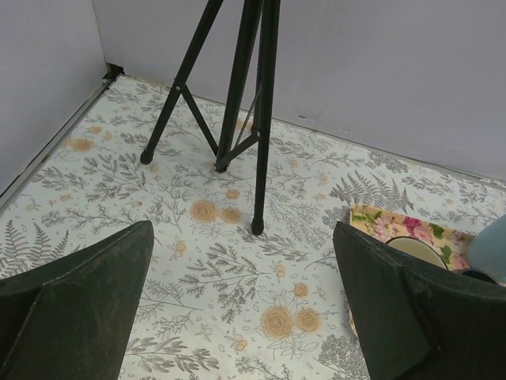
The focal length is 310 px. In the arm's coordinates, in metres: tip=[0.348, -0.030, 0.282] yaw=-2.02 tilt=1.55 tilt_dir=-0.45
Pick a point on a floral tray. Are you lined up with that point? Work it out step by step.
Floral tray: at (383, 225)
Spot straight below the gripper: (196, 349)
Offset right in the image ~ 0.279 m
Offset up in the image ~ 0.193 m
Image right, in the arm's axes = (cos(yaw), sin(yaw)) = (cos(-2.02), sin(-2.02)) = (-0.434, -0.901)
Image up, in the arm's axes = (-sin(yaw), cos(yaw)) = (0.901, -0.434)
Move = offset right * image right + offset up * image up = 0.279 * (-0.434, -0.901) + 0.193 * (0.901, -0.434) = (0.053, -0.335) m
Target = tip + move = (0.348, -0.030) + (0.053, -0.335) = (0.401, -0.365) m
Length of the move = sqrt(0.053**2 + (-0.335)**2) = 0.339 m
Lined up (within 0.02 m)? 0.339 >= 0.02, so no
